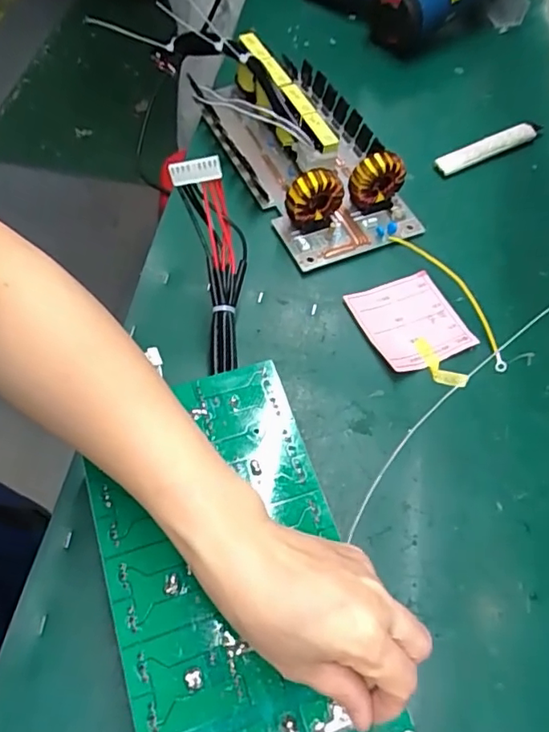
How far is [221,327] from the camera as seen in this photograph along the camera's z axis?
0.414 metres

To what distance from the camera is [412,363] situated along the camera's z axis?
0.442 meters

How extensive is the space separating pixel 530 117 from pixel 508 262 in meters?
0.203

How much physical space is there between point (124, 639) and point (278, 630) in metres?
0.100

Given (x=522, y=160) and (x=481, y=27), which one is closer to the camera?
(x=522, y=160)

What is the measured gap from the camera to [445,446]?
40.5 centimetres

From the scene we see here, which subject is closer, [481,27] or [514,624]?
[514,624]

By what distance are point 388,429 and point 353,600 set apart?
19.3cm

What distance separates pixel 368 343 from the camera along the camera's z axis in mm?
453

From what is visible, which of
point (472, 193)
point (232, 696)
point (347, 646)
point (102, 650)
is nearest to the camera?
point (347, 646)

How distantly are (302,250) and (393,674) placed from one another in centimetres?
34.7

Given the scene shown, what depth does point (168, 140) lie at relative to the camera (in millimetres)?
1161

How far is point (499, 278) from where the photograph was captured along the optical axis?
505 millimetres

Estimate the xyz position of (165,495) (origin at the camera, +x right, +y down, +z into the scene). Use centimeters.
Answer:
(-4.9, 5.9, 24.8)

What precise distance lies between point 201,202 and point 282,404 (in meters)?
0.170

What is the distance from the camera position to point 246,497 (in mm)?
268

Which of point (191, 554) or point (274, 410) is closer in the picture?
point (191, 554)

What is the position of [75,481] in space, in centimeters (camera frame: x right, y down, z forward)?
(-13.6, 7.9, 37.6)

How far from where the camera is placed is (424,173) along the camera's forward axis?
566mm

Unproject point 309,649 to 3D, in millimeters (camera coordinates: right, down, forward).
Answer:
(15, 120, 232)

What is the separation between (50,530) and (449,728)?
274 millimetres

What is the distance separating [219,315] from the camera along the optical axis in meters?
0.413

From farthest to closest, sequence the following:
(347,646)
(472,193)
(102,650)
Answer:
(472,193), (102,650), (347,646)
